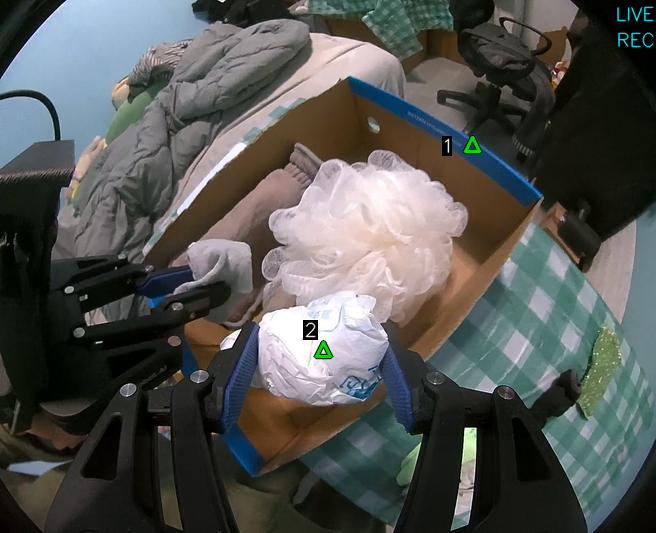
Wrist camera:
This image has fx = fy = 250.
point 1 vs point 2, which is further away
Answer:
Point 1
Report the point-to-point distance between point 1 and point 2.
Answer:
8 inches
